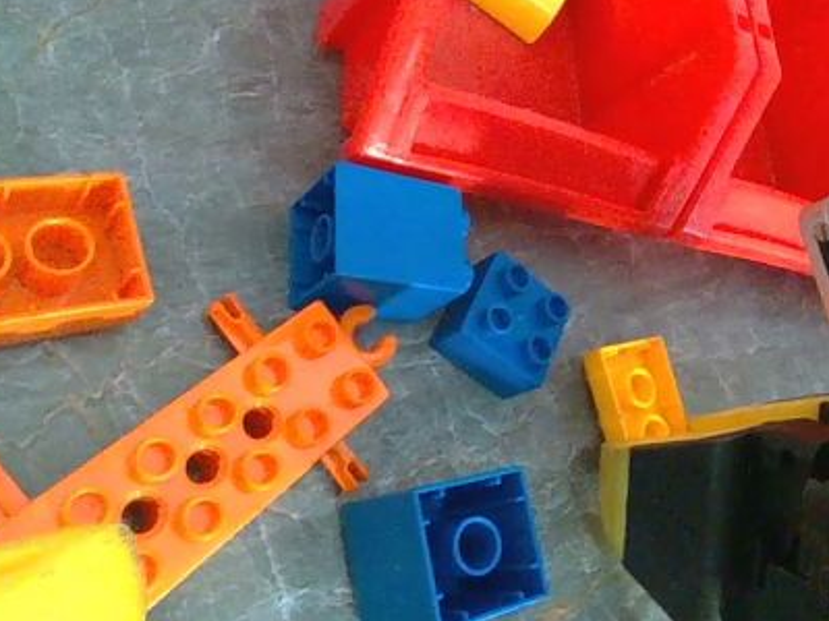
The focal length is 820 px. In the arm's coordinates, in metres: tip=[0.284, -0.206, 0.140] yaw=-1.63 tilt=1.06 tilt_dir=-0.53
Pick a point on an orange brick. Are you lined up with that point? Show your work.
Orange brick: pixel (7, 261)
Spot straight below the gripper: (187, 603)
Offset right in the image ≈ -0.055 m
Offset up in the image ≈ 0.063 m
Image right, in the arm's axes = (cos(yaw), sin(yaw)) = (cos(-1.63), sin(-1.63)) = (-0.059, -0.998)
Image up, in the arm's axes = (-sin(yaw), cos(yaw)) = (0.998, -0.059)
Move = offset right × image right + offset up × image up = -0.055 × (-0.059, -0.998) + 0.063 × (0.998, -0.059) = (0.066, 0.051) m
New position = tip + move = (0.284, -0.206) + (0.066, 0.051) = (0.350, -0.155) m
Distance to move = √(0.066² + 0.051²) = 0.083 m
Lined up (within 0.02 m)? 0.083 ≥ 0.02, so no
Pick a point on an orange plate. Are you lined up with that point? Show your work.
Orange plate: pixel (214, 448)
Spot straight below the gripper: (187, 603)
Offset right in the image ≈ -0.006 m, after correcting for the viewing angle (in raw pixels, the point is right of the landing spot)
Offset up in the image ≈ 0.032 m
Image right, in the arm's axes = (cos(yaw), sin(yaw)) = (cos(-1.63), sin(-1.63)) = (-0.059, -0.998)
Image up, in the arm's axes = (-sin(yaw), cos(yaw)) = (0.998, -0.059)
Move = offset right × image right + offset up × image up = -0.006 × (-0.059, -0.998) + 0.032 × (0.998, -0.059) = (0.032, 0.004) m
New position = tip + move = (0.284, -0.206) + (0.032, 0.004) = (0.316, -0.202) m
Distance to move = √(0.032² + 0.004²) = 0.032 m
Lined up (within 0.02 m)? 0.032 ≥ 0.02, so no
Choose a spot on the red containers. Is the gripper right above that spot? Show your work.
Red containers: pixel (556, 158)
Spot straight below the gripper: (187, 603)
Offset right in the image ≈ 0.076 m
Offset up in the image ≈ 0.128 m
Image right, in the arm's axes = (cos(yaw), sin(yaw)) = (cos(-1.63), sin(-1.63)) = (-0.059, -0.998)
Image up, in the arm's axes = (-sin(yaw), cos(yaw)) = (0.998, -0.059)
Move = offset right × image right + offset up × image up = 0.076 × (-0.059, -0.998) + 0.128 × (0.998, -0.059) = (0.123, -0.083) m
New position = tip + move = (0.284, -0.206) + (0.123, -0.083) = (0.407, -0.289) m
Distance to move = √(0.123² + (-0.083)²) = 0.148 m
Lined up (within 0.02 m)? 0.148 ≥ 0.02, so no
